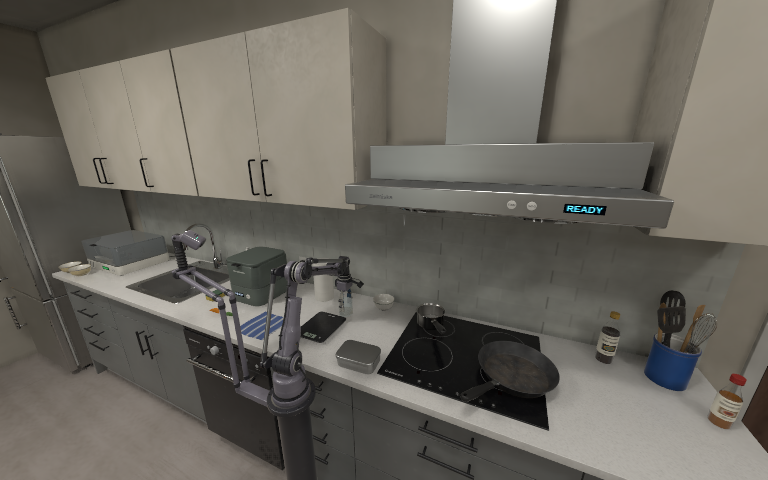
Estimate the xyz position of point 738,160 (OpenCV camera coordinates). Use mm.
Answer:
(884, -198, 716)

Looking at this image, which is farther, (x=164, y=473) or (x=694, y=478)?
(x=164, y=473)

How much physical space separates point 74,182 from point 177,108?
1.519m

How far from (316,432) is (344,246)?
3.054 ft

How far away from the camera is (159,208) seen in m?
2.354

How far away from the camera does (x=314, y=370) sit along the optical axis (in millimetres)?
1157

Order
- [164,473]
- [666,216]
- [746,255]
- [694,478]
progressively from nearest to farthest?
[666,216], [694,478], [746,255], [164,473]

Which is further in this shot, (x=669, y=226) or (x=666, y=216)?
(x=669, y=226)

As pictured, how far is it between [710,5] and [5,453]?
3727 mm

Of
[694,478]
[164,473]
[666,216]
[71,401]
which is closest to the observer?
[666,216]

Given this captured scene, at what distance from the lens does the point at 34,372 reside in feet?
7.800

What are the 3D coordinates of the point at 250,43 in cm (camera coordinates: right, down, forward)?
(-55.8, -82.1, 120.0)

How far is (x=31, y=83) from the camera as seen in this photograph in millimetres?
2398

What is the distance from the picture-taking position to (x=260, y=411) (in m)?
1.462

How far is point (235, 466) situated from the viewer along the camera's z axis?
1.661 m

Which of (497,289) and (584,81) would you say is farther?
(497,289)

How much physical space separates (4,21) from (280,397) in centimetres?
359.3

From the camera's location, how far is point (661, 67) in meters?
0.881

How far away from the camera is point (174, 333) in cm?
163.4

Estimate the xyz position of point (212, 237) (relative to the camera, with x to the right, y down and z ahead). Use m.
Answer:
(-1.232, -0.018, 2.062)

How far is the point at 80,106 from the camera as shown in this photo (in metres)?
1.842

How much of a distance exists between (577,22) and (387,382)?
1465mm

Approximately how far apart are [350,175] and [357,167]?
0.152 ft
